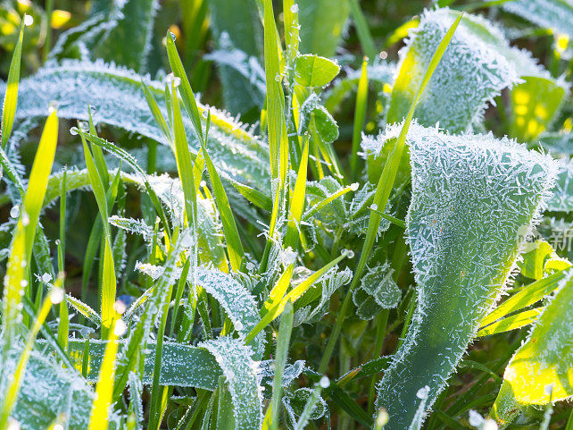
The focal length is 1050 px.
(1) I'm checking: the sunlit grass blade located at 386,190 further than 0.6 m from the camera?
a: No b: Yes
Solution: a: No
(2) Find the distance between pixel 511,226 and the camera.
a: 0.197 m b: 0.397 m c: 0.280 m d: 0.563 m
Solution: c: 0.280 m
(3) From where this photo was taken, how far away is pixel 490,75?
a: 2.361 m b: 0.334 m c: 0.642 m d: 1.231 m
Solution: b: 0.334 m
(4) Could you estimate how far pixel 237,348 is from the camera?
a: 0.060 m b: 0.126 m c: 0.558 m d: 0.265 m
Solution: d: 0.265 m
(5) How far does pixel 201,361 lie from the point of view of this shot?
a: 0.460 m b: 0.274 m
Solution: b: 0.274 m
